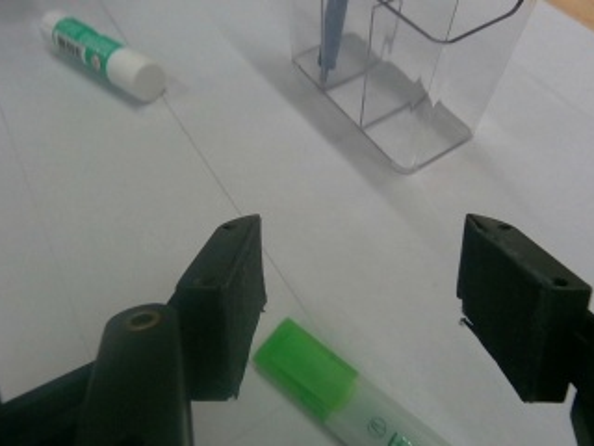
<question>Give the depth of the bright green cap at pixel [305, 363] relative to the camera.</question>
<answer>I'd say 0.166 meters.</answer>
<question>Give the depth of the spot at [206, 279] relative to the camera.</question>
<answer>I'd say 0.074 meters.</answer>
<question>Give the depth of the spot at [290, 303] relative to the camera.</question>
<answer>I'd say 0.195 meters.</answer>
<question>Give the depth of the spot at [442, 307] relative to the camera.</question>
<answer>I'd say 0.188 meters.</answer>
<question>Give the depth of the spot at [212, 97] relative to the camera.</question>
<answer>I'd say 0.270 meters.</answer>
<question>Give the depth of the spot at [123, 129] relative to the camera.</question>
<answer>I'd say 0.260 meters.</answer>
